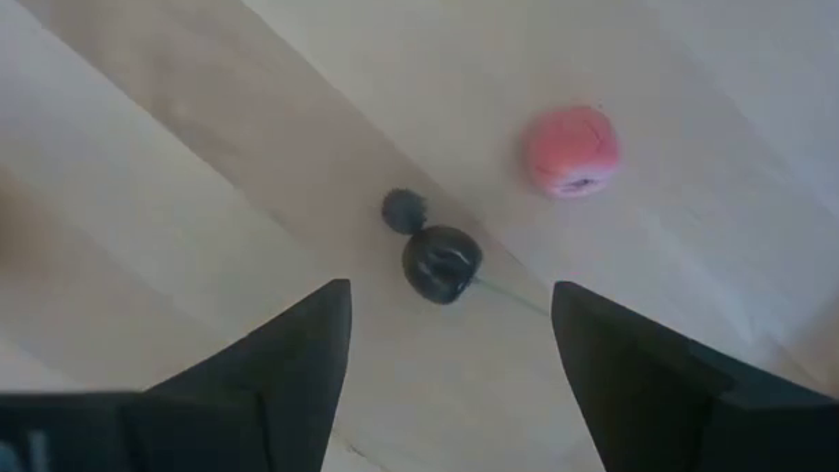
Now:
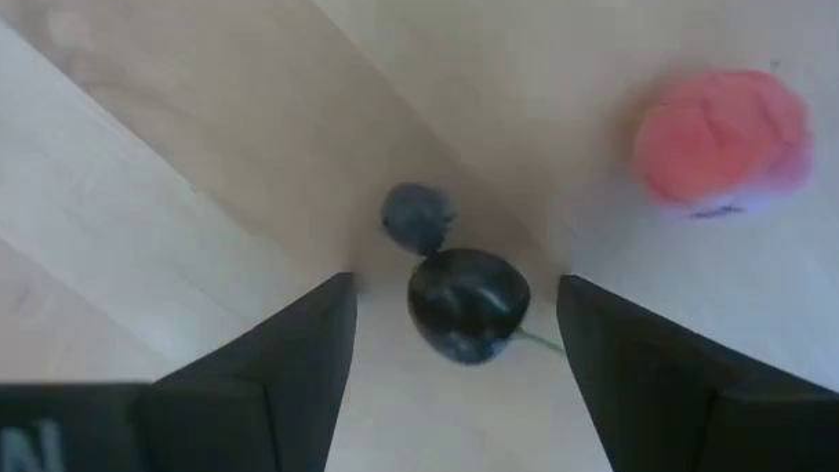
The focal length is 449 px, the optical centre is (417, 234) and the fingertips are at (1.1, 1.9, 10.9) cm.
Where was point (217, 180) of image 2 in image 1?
[270, 196]
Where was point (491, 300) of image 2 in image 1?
[460, 257]
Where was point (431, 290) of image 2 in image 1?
[418, 255]
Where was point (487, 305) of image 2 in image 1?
[458, 261]
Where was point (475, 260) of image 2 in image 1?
[447, 233]
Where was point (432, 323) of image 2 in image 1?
[420, 277]
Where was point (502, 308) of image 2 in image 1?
[467, 262]
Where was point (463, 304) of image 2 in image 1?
[441, 261]
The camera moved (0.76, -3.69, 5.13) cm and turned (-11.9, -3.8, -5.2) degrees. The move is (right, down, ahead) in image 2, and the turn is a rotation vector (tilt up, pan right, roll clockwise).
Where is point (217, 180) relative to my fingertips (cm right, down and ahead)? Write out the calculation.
Same point in image 1: (270, 196)
Lens distortion: small
With the camera's turn undone = (270, 196) rotated by (11.9, 3.8, 5.2) degrees = (305, 88)
Disparity in y = 88 − 180 = -92 px
Pixels from centre = 88 − 234 = -146 px
Depth = (focal length × move down − pixels from centre × move ahead) ÷ disparity = (449 × (-3.69) − (-146) × 5.13) ÷ (-92) = (-1656.81 − (-748.98)) ÷ (-92) = -907.83 ÷ (-92) = 9.9 cm
Right of the camera = (x − centre x) × depth ÷ focal length = (217 − 417) × 9.9 ÷ 449 = -4.4 cm
Down from the camera = (y − centre y) × depth ÷ focal length = (180 − 234) × 9.9 ÷ 449 = -1.2 cm
Offset = (right, down, depth) − fingertips = (-4.4, -1.2, 9.9) − (1.1, 1.9, 10.9) = (-5.5, -3.1, -1.0) cm
Is that point where the fingertips would close? no
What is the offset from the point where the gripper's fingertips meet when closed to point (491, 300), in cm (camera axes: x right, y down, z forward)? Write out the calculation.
Same point in image 1: (460, 257)
Lens distortion: small
With the camera's turn undone = (460, 257) rotated by (11.9, 3.8, 5.2) degrees = (493, 168)
Disparity in y = 168 − 300 = -132 px
Pixels from centre = 168 − 234 = -66 px
Depth = (focal length × move down − pixels from centre × move ahead) ÷ disparity = (449 × (-3.69) − (-66) × 5.13) ÷ (-132) = (-1656.81 − (-338.58)) ÷ (-132) = -1318.23 ÷ (-132) = 10.0 cm
Right of the camera = (x − centre x) × depth ÷ focal length = (491 − 417) × 10.0 ÷ 449 = 1.6 cm
Down from the camera = (y − centre y) × depth ÷ focal length = (300 − 234) × 10.0 ÷ 449 = 1.5 cm
Offset = (right, down, depth) − fingertips = (1.6, 1.5, 10.0) − (1.1, 1.9, 10.9) = (0.5, -0.4, -0.9) cm
Is that point where the fingertips would close? yes
